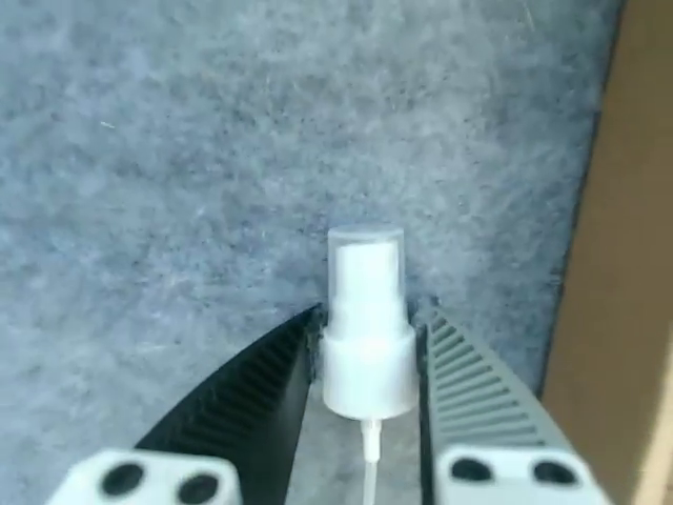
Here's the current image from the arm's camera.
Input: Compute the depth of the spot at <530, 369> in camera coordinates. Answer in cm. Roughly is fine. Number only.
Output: 12
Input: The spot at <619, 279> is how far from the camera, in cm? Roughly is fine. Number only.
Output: 9
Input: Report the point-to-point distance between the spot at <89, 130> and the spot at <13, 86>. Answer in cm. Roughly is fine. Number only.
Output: 2
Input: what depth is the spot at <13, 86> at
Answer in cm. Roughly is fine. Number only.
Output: 11
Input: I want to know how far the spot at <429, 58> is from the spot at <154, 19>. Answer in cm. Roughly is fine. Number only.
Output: 6
